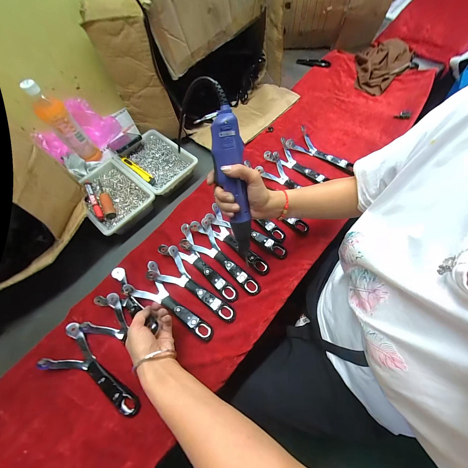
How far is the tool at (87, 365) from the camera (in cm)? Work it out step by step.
Edges: (39, 360), (137, 414)
Actual size across the view ≈ 20.2 cm
Apparent size = √((137 − 39)² + (414 − 360)²) = 112 px
Focal length ≈ 210 px
Depth = focal length × actual size ÷ apparent size = 210 × 20.2 ÷ 112 = 37.9 cm
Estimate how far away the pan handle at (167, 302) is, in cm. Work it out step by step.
Edges: (124, 283), (212, 336)
Actual size across the view ≈ 20.9 cm
Apparent size = √((212 − 124)² + (336 − 283)²) = 103 px
Depth = focal length × actual size ÷ apparent size = 210 × 20.9 ÷ 103 = 42.6 cm
